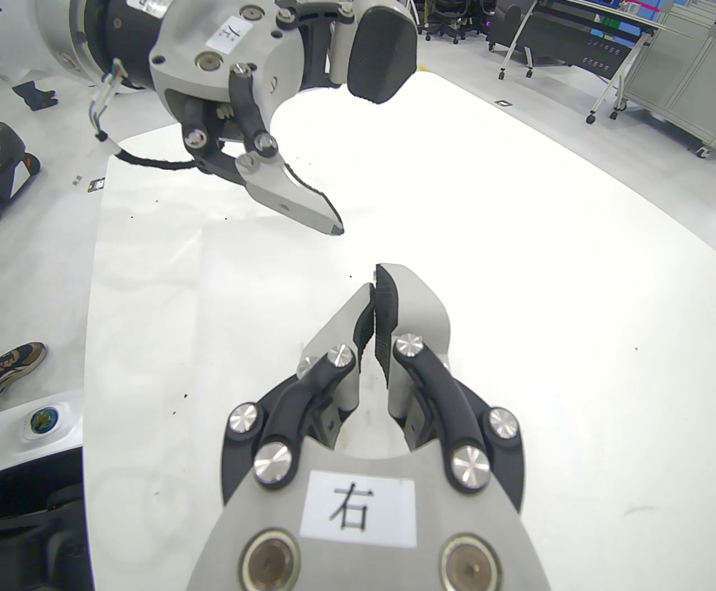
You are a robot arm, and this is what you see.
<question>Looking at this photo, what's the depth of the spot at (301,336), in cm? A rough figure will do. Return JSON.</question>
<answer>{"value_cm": 20}</answer>
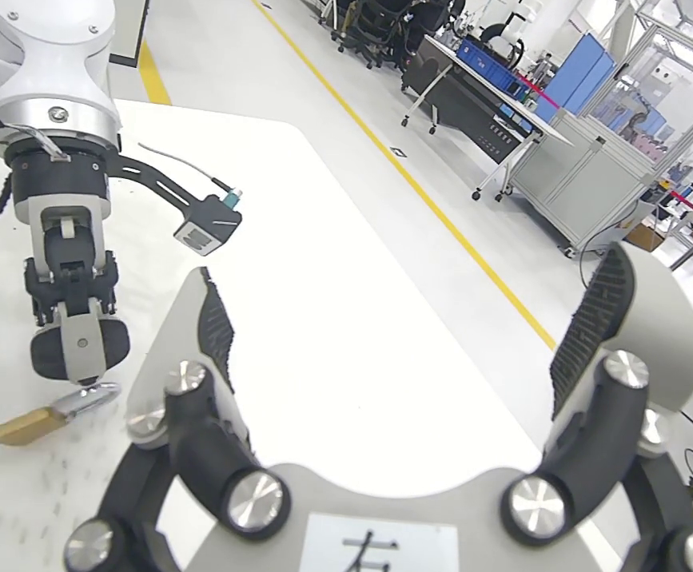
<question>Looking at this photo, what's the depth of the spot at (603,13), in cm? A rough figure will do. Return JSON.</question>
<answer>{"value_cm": 485}</answer>
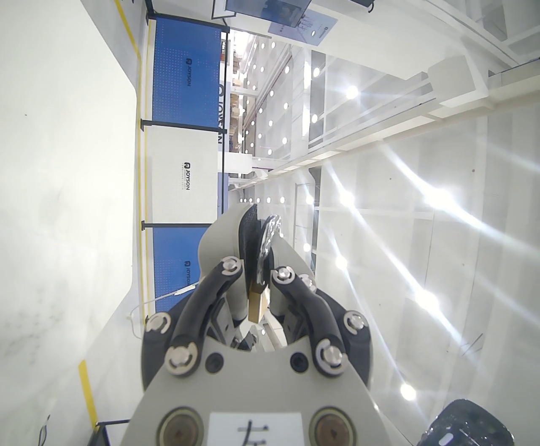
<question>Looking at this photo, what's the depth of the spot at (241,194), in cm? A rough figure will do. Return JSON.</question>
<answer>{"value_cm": 1146}</answer>
